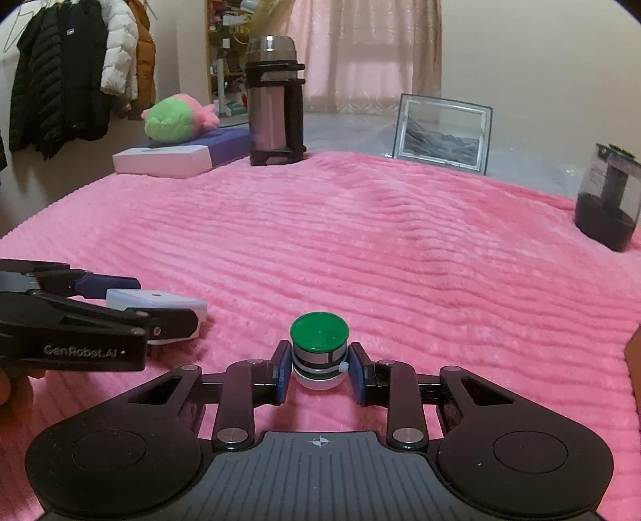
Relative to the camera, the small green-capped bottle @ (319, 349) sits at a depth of 12.6 cm.
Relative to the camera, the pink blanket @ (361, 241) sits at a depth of 30.7 cm.
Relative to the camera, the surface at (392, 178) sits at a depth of 44.7 cm.
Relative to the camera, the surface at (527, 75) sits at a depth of 73.7 cm.
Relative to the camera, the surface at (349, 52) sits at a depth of 159.7 cm.
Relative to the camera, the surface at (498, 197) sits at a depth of 40.3 cm.
